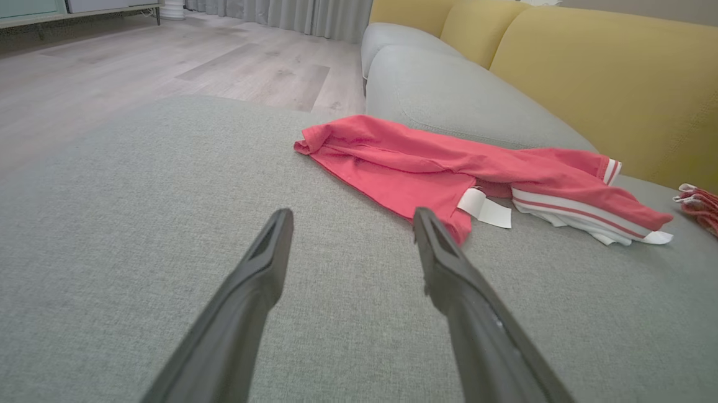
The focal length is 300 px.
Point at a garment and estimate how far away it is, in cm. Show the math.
Pixel: (414, 168)
Edge pixels: (320, 164), (669, 221)
Apparent size = √((669 - 320)² + (221 - 164)²) = 354 px
True size ≈ 36.8 cm
Distance from the camera = focal length × true size / apparent size = 300 × 36.8 / 354 = 31.2 cm
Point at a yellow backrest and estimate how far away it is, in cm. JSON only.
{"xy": [640, 78], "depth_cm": 72.8}
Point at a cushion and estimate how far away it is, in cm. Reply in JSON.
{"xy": [435, 93], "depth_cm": 79.9}
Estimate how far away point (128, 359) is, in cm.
16.9
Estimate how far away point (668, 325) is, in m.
0.247
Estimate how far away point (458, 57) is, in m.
1.530
